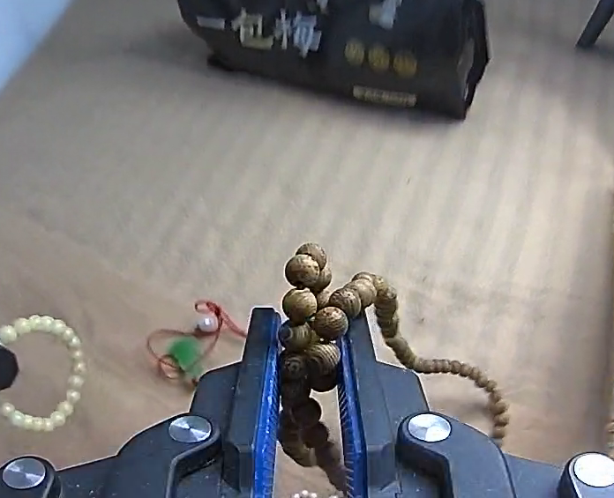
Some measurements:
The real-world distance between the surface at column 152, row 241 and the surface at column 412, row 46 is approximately 21.4 cm.
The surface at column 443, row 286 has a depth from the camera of 29.6 cm.
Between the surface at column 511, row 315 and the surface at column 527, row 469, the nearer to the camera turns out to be the surface at column 527, row 469.
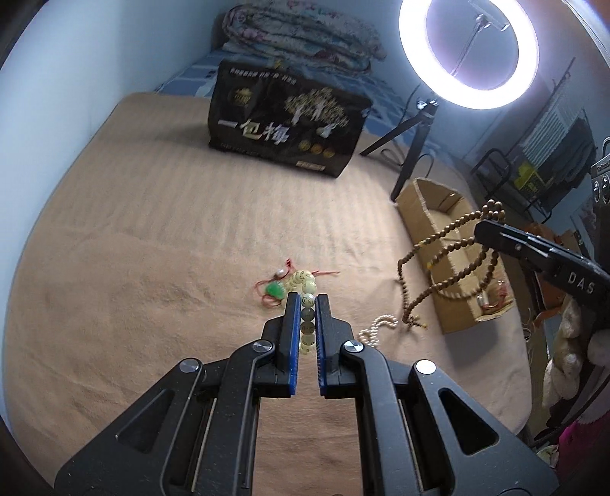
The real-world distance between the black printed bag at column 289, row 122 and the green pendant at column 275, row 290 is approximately 24.2 cm.
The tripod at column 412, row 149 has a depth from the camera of 37.1 cm.
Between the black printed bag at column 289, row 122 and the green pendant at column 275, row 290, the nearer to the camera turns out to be the green pendant.
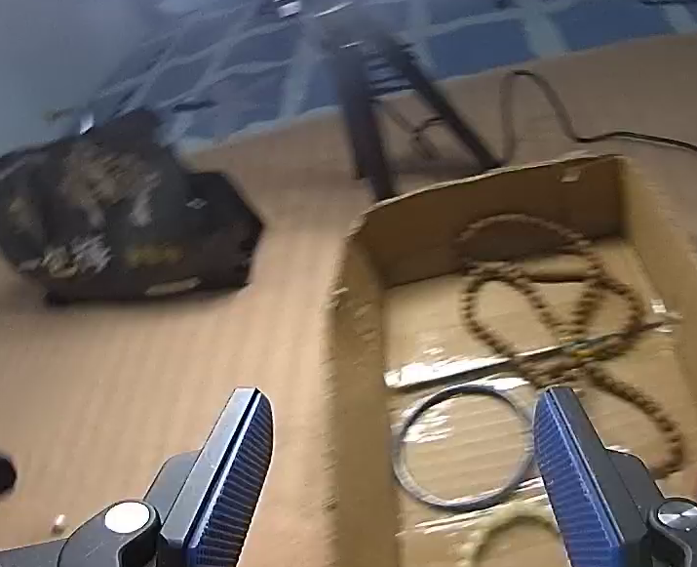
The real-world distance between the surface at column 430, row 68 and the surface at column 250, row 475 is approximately 56.3 cm.
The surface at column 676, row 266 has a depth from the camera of 26.4 cm.
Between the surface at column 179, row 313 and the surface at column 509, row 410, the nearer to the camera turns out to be the surface at column 509, row 410.
